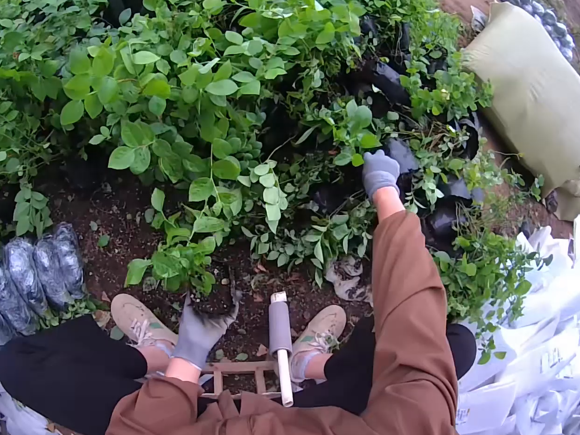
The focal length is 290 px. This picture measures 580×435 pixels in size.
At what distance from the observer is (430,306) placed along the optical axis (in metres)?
0.326

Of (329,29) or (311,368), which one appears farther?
(311,368)

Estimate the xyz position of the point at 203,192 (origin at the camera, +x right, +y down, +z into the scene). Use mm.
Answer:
(-138, -39, 440)

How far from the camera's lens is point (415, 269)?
36.4 centimetres

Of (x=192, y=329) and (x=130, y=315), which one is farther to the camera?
(x=130, y=315)

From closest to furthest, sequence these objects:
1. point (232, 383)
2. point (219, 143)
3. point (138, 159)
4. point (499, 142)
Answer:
point (138, 159), point (219, 143), point (232, 383), point (499, 142)

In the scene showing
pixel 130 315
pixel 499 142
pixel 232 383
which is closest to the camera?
pixel 130 315

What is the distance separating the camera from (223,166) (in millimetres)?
453

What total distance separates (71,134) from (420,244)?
775mm

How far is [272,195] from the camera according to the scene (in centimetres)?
50.6

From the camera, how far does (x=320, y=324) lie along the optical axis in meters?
0.700

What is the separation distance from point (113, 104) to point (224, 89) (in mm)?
193

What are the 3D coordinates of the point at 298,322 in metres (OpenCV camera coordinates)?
(0.025, 0.280, 0.733)

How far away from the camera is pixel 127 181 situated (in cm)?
68.3

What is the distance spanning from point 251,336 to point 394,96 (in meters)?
0.735

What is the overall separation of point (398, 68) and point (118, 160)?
0.748 m

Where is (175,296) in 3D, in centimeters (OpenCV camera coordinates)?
(-27.6, 19.5, 64.3)

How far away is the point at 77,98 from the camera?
0.248m

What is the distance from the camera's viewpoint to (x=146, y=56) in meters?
0.286

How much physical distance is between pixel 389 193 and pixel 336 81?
0.312 meters

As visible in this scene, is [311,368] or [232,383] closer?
[311,368]

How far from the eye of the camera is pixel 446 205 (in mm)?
690

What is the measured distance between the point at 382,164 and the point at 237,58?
0.364m
